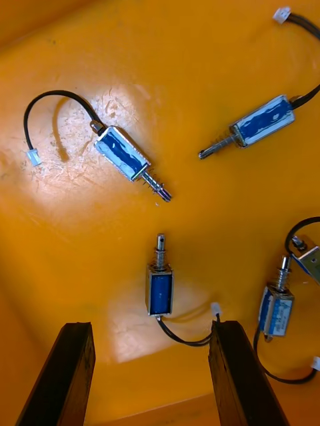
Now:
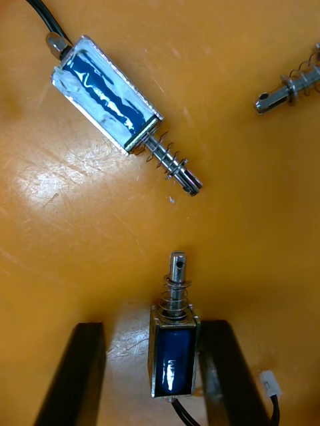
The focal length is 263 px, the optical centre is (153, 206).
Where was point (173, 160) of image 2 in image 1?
[156, 184]
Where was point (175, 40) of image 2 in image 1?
[156, 120]
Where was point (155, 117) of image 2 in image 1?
[146, 163]
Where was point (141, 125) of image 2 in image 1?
[140, 167]
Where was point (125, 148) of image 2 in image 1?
[131, 179]
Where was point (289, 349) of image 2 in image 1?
[226, 288]
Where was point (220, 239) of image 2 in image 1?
[184, 225]
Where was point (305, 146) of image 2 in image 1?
[226, 174]
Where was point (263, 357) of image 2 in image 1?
[211, 294]
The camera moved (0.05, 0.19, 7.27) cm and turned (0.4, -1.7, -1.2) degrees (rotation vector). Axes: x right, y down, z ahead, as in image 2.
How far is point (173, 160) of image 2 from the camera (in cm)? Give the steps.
Same point in image 1: (156, 184)
Lens distortion: small
Without the rotation = (156, 184) rotated by (-0.4, 1.7, 1.2) degrees = (164, 186)
Shift in y = 186 − 160 = 26 px
Pixels from centre = 186 − 206 = -20 px
Depth = (focal length × move down − pixels from centre × move ahead) / shift = (263 × 0.19 − (-20) × 7.27) / 26 = (49.97 − (-145.4)) / 26 = 195.37 / 26 = 7.5 cm
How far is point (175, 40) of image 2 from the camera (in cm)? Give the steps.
Same point in image 1: (156, 120)
Lens distortion: small
Without the rotation = (156, 120) rotated by (-0.4, 1.7, 1.2) degrees = (166, 122)
Shift in y = 122 − 40 = 82 px
Pixels from centre = 122 − 206 = -84 px
Depth = (focal length × move down − pixels from centre × move ahead) / shift = (263 × 0.19 − (-84) × 7.27) / 82 = (49.97 − (-610.68)) / 82 = 660.65 / 82 = 8.1 cm
